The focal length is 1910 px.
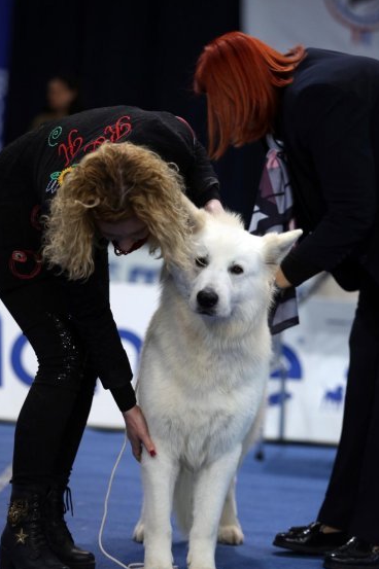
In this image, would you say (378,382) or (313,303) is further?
(313,303)

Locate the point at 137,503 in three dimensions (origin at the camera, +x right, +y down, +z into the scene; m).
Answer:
(-0.22, 0.91, 7.95)

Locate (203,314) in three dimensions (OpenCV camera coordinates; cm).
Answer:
(4, 9, 577)

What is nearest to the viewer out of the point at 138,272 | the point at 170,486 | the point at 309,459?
the point at 170,486

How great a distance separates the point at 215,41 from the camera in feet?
19.9

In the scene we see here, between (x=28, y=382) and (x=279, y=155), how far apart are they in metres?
5.35

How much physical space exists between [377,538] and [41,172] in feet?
6.01

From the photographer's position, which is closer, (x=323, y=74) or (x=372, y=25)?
(x=323, y=74)

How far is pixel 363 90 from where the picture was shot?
5.93 meters

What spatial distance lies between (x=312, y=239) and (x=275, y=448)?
5641 millimetres

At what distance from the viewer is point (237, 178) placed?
15.9 m

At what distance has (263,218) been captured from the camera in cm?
709

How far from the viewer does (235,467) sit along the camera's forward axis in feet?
19.8

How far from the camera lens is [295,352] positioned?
38.5 feet

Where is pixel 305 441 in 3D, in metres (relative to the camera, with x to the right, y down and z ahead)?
(0.71, 0.97, 11.76)

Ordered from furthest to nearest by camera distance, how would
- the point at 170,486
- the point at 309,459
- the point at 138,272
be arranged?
the point at 138,272 > the point at 309,459 > the point at 170,486

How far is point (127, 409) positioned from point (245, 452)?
3.43ft

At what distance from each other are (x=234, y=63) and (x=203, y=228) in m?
0.53

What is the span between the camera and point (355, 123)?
230 inches

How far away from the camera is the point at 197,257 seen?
19.3 feet

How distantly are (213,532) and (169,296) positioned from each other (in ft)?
2.61

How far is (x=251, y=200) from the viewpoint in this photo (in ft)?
52.4
